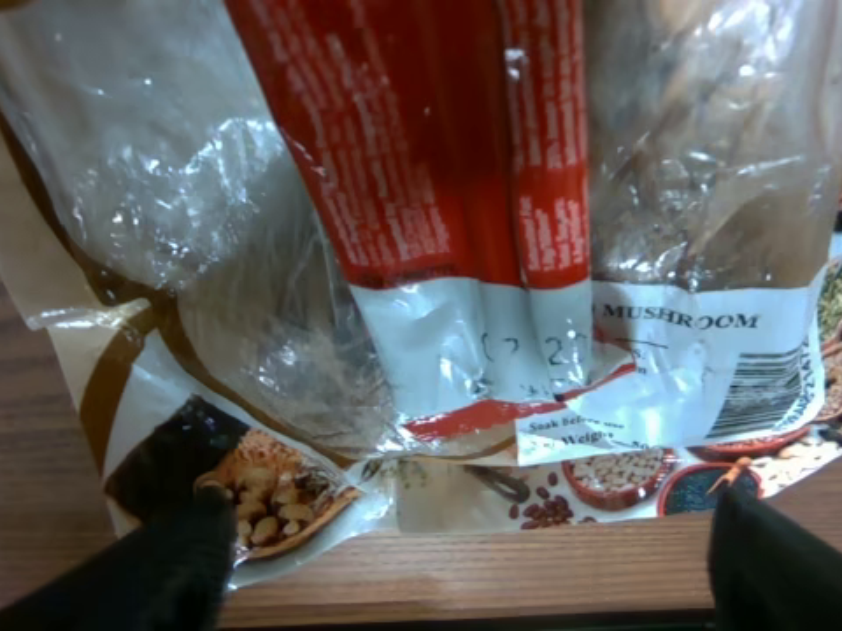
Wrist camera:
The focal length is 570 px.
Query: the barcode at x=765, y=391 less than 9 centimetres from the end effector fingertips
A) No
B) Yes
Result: B
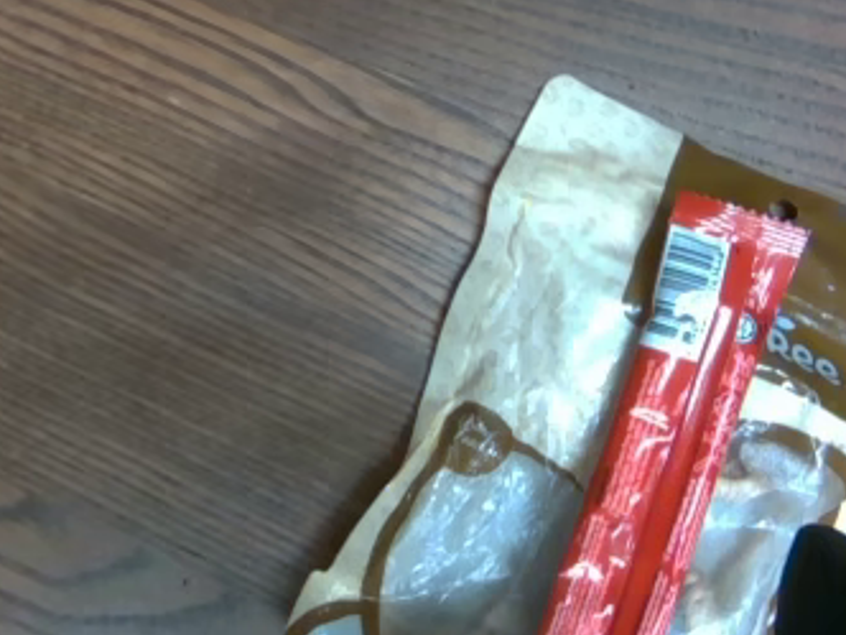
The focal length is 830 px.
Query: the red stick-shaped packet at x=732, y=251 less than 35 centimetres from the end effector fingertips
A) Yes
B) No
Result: A
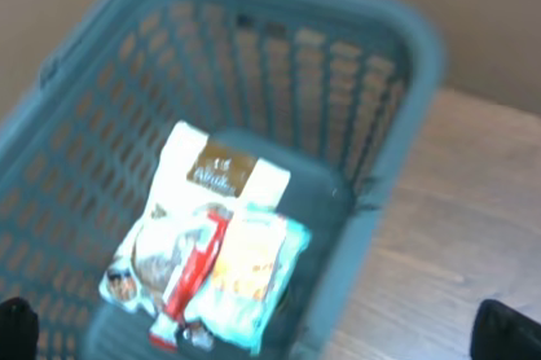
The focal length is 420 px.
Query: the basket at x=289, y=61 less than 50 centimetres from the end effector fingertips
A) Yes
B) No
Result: A
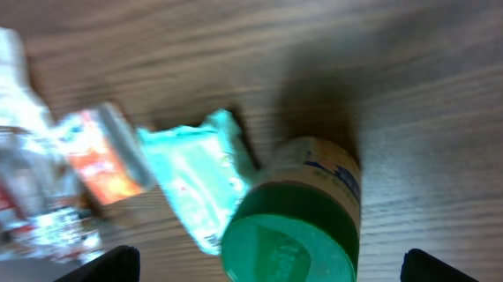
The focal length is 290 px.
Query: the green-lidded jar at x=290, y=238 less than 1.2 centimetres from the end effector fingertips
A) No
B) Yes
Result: A
